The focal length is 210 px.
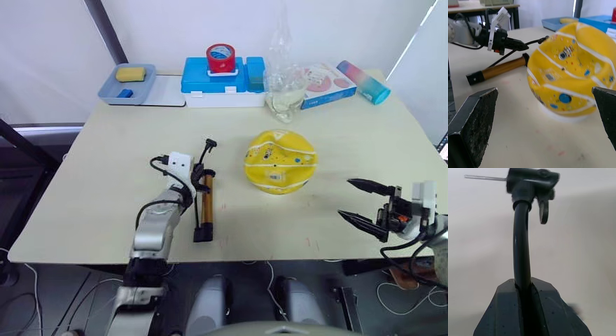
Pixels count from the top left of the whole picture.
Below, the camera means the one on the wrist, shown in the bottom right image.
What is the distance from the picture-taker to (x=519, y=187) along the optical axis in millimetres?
114

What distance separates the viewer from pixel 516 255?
0.09 metres

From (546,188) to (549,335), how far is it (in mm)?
80

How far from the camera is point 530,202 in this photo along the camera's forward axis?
10.8 centimetres

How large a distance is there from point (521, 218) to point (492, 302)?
4.4cm

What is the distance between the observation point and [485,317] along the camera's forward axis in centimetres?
6.7

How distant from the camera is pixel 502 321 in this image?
0.06 meters

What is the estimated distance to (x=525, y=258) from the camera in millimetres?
88

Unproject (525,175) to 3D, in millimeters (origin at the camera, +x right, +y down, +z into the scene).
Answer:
(-4, -41, 117)

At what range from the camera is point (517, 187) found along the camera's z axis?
11.5 cm

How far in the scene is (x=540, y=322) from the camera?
0.214ft

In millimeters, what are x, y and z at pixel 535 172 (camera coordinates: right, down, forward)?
(2, -43, 117)

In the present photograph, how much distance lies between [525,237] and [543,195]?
0.03 m
